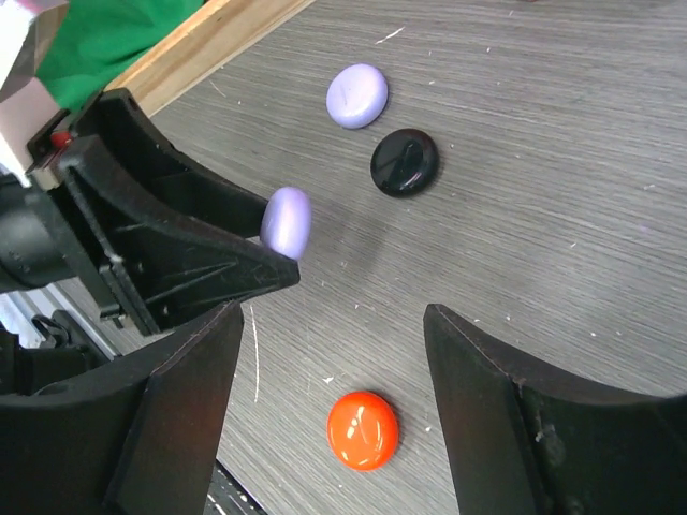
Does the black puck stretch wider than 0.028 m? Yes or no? Yes
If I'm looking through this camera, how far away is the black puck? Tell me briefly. That's 0.283 m.
